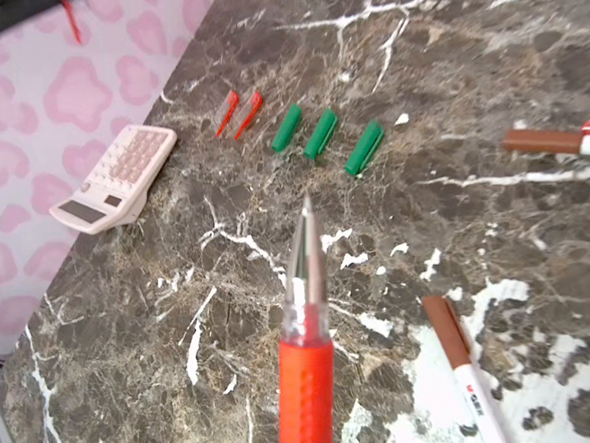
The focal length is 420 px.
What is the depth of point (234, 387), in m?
0.316
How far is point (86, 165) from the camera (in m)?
0.601
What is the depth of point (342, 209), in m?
0.323
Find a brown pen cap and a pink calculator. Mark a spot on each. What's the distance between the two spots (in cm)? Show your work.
Brown pen cap: pixel (443, 319), depth ≈ 24.1 cm
Pink calculator: pixel (104, 204), depth ≈ 47.2 cm
Gap in the image plane ≈ 31.1 cm
Depth gap = 47.2 - 24.1 = 23.1 cm
Distance = √(gap in the image plane² + depth gap²) = √(31.1² + 23.1²) = 38.7 cm
